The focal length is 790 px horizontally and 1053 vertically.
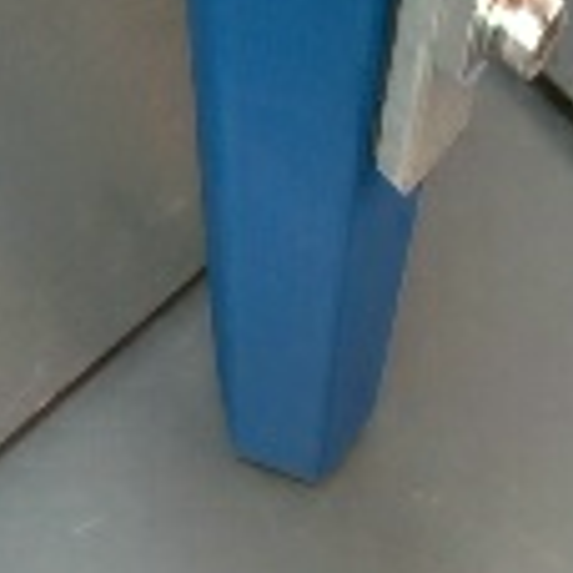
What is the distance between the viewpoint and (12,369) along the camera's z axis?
229mm

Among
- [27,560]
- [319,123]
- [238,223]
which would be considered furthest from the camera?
[27,560]

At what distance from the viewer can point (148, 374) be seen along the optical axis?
0.251 meters

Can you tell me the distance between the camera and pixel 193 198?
0.251 meters

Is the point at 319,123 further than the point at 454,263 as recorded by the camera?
No

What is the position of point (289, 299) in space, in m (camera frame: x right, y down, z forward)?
(0.000, 0.002, 0.172)

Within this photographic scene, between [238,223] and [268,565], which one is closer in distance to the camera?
[238,223]

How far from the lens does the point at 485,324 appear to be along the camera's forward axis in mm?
264

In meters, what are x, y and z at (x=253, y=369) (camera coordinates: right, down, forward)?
(-0.008, 0.015, 0.198)

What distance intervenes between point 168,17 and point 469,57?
143mm

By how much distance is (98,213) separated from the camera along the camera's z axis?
0.236 meters

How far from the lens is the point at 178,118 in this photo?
0.245 meters

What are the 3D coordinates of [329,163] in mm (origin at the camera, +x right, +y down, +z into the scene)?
(8, -17, 141)

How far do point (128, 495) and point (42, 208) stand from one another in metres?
0.068

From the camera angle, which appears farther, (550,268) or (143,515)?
(550,268)

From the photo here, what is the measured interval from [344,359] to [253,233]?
4.2 cm

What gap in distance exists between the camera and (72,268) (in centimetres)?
23.4

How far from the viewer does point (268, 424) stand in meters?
0.214

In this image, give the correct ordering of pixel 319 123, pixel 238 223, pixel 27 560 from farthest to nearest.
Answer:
1. pixel 27 560
2. pixel 238 223
3. pixel 319 123

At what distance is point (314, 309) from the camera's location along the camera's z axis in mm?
172

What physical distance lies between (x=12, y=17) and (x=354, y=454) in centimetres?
13.9

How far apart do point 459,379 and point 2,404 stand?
0.460 ft

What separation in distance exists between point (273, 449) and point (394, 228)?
7.2cm
